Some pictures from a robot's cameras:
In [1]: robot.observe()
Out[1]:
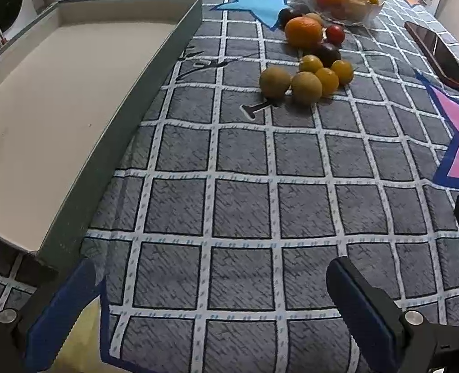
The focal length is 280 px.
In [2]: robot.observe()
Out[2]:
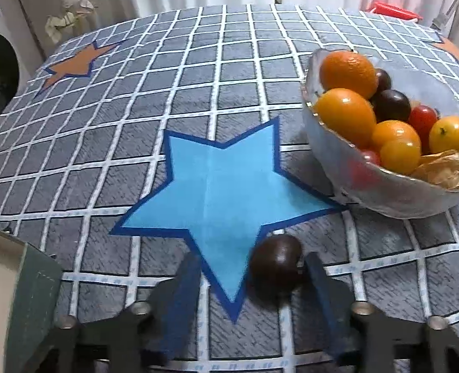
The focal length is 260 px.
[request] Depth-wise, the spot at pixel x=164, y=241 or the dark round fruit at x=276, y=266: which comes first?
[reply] The dark round fruit at x=276, y=266
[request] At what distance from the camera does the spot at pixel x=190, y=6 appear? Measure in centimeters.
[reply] Roughly 114.9 centimetres
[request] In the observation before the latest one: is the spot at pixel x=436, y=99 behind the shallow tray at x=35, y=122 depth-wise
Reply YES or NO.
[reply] YES
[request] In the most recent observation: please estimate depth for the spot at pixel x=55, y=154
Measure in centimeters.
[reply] Roughly 19.4 centimetres
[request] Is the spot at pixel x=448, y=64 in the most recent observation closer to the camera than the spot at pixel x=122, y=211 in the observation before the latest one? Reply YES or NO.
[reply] NO
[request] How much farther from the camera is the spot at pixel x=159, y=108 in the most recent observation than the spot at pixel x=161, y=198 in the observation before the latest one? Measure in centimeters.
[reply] 4.4 centimetres
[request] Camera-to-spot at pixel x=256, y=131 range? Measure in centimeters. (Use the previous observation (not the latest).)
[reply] Roughly 19.5 centimetres
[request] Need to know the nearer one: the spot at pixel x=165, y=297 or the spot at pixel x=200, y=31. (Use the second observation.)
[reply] The spot at pixel x=165, y=297
